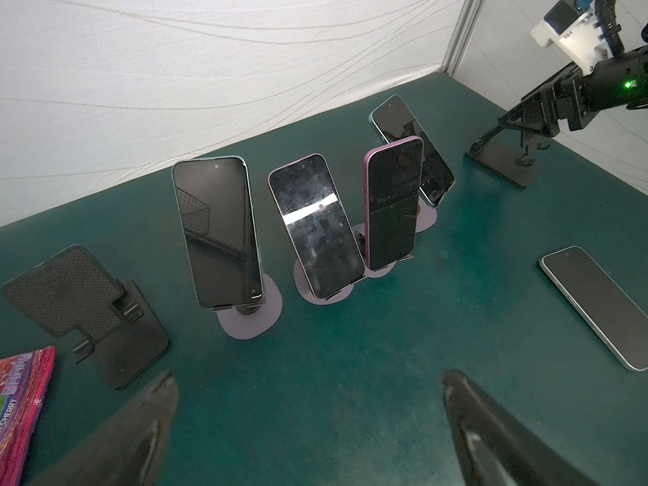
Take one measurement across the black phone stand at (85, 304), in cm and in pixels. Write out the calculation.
True span ≈ 14.7 cm
Opposite edges: (39, 264), (151, 363)
Span in pixels = √((151 - 39)² + (363 - 264)²) = 149 px
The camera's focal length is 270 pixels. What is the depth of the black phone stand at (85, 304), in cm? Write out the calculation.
Distance = focal length · true span / span in pixels = 270 · 14.7 / 149 = 26.6 cm
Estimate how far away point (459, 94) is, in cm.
64.0
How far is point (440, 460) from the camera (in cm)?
27.2
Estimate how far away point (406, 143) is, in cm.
27.5
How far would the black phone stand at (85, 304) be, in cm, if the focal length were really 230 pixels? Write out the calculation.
Distance = focal length · true span / span in pixels = 230 · 14.7 / 149 = 22.7 cm
